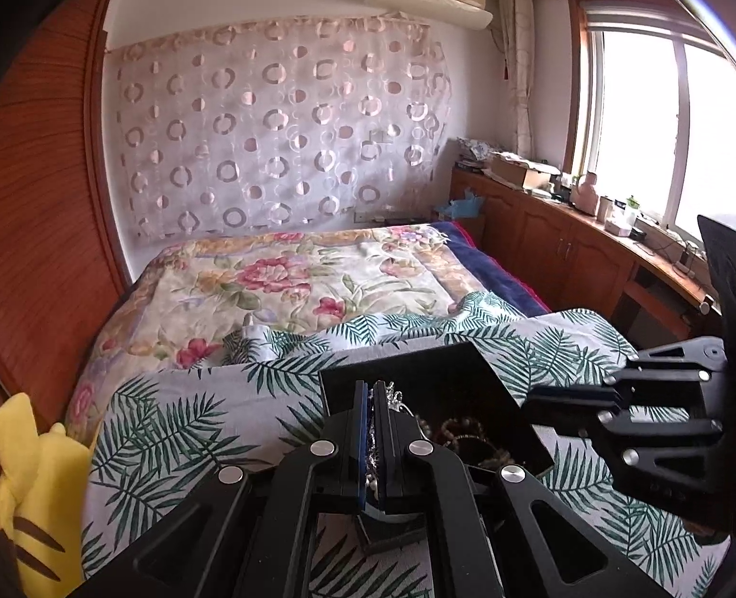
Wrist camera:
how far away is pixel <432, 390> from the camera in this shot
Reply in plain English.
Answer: About 0.23 metres.
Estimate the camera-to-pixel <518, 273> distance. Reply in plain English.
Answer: It's roughly 1.59 metres from the lens.
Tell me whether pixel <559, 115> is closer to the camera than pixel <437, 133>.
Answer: Yes.
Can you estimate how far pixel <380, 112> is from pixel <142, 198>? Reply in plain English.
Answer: Around 1.68 metres.
